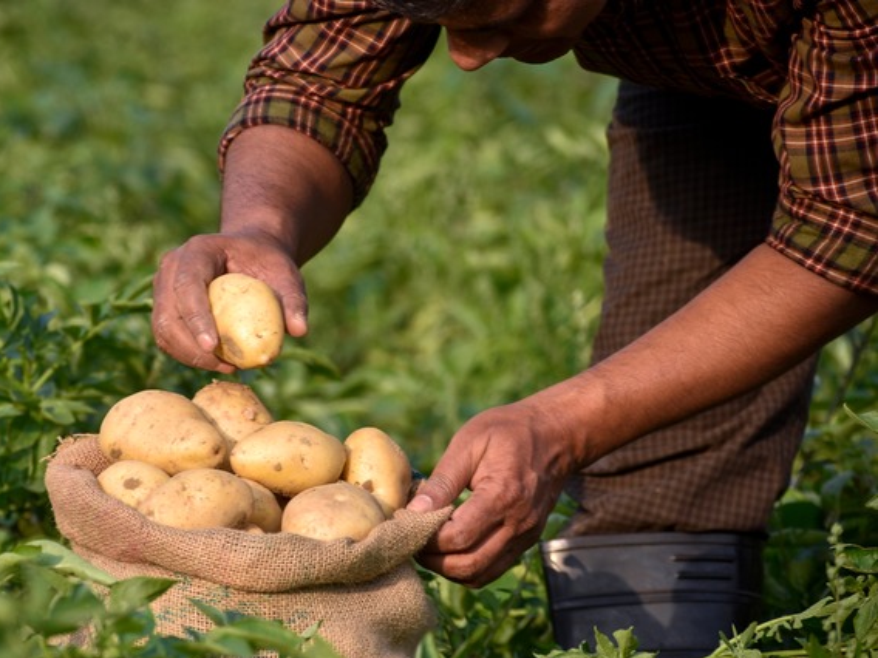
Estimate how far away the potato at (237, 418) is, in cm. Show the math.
Edge pixels: (211, 381), (252, 432)
True span ≈ 10.4 cm
Apparent span = √((252 - 211)² + (432 - 381)²) = 65 px
Focal length ≈ 2960 px
Depth = focal length · true span / apparent span = 2960 · 10.4 / 65 = 473.6 cm
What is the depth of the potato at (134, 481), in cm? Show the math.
Edge pixels: (97, 479), (170, 477)
True span ≈ 10.5 cm
Apparent span = √((170 - 97)² + (479 - 477)²) = 73 px
Depth = focal length · true span / apparent span = 2960 · 10.5 / 73 = 425.8 cm
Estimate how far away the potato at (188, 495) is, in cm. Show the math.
Edge pixels: (138, 505), (252, 505)
True span ≈ 15.7 cm
Apparent span = 252 - 138 = 114 px
Depth = focal length · true span / apparent span = 2960 · 15.7 / 114 = 407.6 cm
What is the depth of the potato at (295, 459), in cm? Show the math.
Edge pixels: (229, 459), (346, 459)
True span ≈ 17.3 cm
Apparent span = 346 - 229 = 117 px
Depth = focal length · true span / apparent span = 2960 · 17.3 / 117 = 437.7 cm
